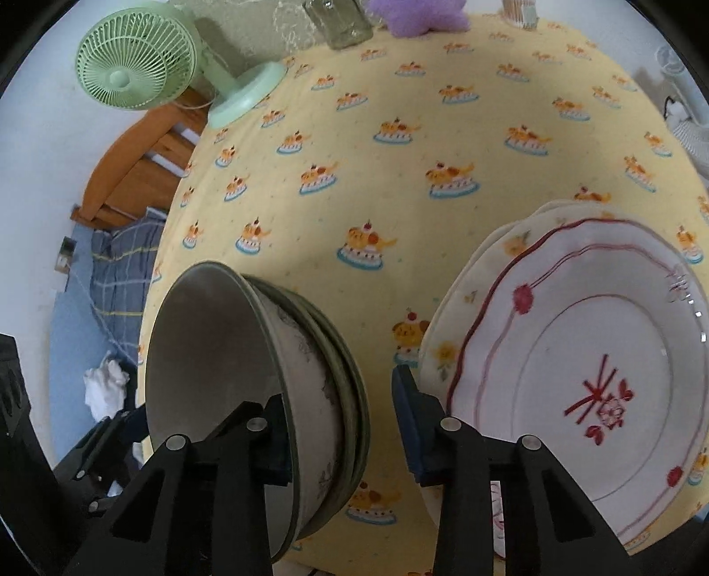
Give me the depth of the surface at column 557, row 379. It's roughly 4.1 inches from the lens.
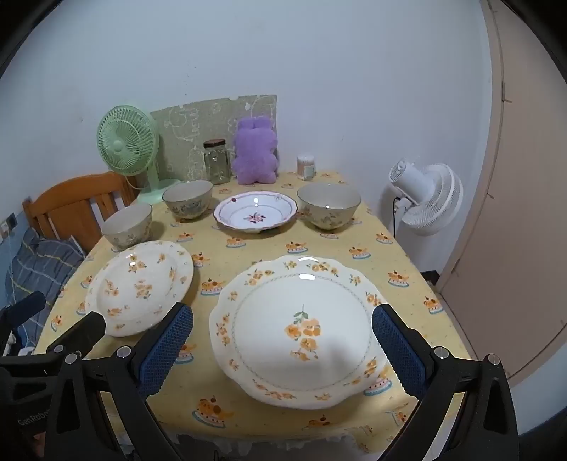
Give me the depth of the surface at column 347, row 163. It's roughly 29.5 inches from the lens.
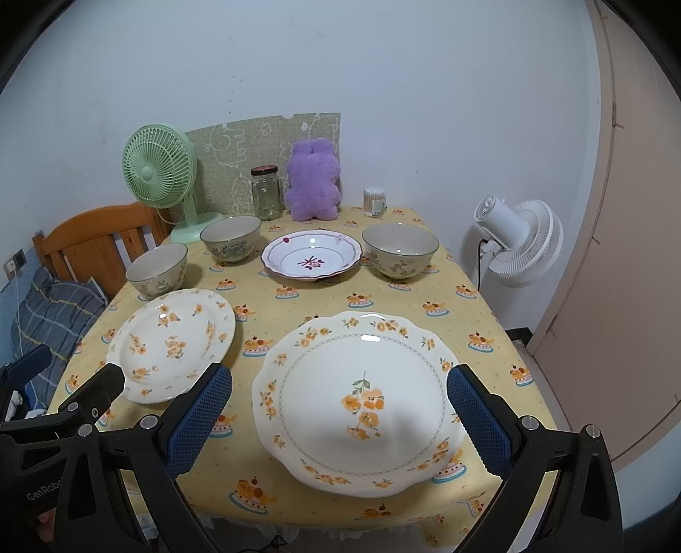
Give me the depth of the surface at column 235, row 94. It's roughly 20.5 inches from the lens.
